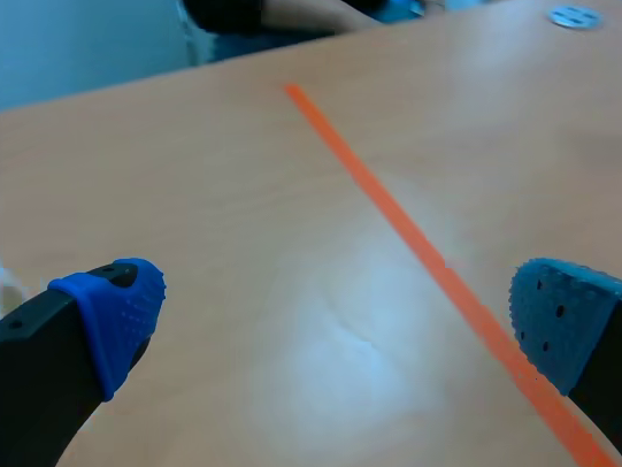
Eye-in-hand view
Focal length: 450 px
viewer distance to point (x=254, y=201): 41.7 cm.
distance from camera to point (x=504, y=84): 54.7 cm.
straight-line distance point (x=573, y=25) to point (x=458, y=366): 56.6 cm.
